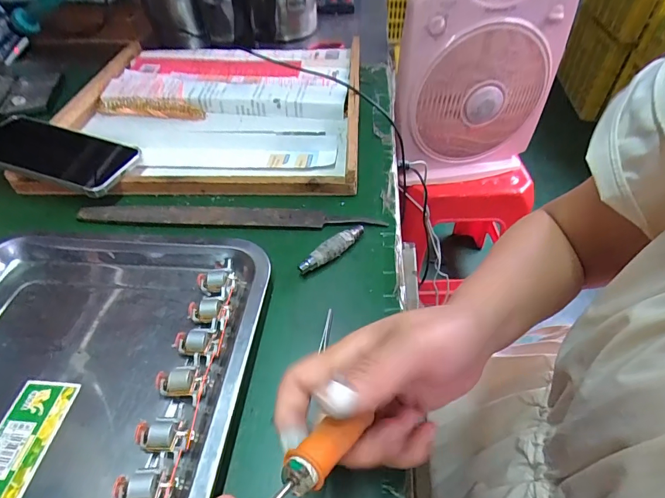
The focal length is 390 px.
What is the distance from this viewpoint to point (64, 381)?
0.272 meters

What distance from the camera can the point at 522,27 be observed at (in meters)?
0.689

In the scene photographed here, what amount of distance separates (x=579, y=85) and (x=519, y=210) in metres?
1.282

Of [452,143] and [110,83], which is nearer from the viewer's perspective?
[110,83]

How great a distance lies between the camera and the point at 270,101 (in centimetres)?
51.0

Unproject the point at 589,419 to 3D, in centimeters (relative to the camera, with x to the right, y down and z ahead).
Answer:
(14.9, 9.9, 22.6)

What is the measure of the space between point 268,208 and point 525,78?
2.069ft

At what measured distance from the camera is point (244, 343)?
27.0cm

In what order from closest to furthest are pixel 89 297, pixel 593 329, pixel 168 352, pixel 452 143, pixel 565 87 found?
pixel 593 329
pixel 168 352
pixel 89 297
pixel 452 143
pixel 565 87

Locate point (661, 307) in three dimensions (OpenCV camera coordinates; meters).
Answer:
(0.166, 0.029, 0.197)

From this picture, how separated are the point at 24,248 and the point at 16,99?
1.217 feet

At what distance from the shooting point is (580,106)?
1828mm

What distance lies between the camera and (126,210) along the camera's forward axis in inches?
15.47

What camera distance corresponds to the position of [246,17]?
70.4cm

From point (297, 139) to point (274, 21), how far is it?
0.380m

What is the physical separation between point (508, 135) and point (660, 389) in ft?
2.487

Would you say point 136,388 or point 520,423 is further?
point 520,423

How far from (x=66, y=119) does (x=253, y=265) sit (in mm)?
371

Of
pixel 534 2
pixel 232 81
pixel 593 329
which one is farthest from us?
pixel 534 2

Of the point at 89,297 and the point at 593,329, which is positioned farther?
the point at 89,297

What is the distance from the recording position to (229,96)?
1.719 feet

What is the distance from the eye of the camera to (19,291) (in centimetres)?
33.4

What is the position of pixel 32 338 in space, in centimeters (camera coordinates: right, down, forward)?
(-22.8, 6.8, 29.6)
